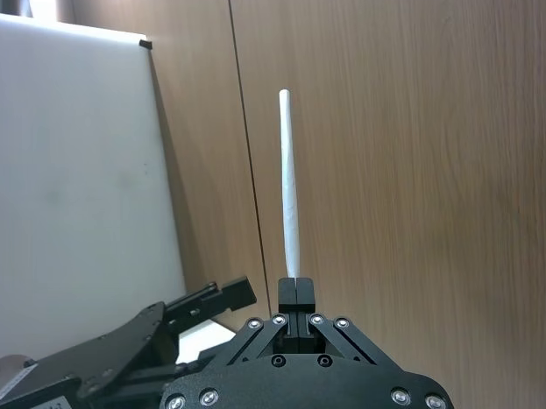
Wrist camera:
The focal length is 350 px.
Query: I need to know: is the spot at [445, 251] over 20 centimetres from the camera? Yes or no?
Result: Yes
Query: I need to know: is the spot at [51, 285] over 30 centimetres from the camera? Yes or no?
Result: Yes
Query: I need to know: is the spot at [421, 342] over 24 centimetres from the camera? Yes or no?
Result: Yes
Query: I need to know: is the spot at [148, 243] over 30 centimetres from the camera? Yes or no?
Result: Yes
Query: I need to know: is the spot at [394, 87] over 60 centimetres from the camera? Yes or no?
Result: No
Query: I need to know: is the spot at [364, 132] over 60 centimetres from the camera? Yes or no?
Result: No
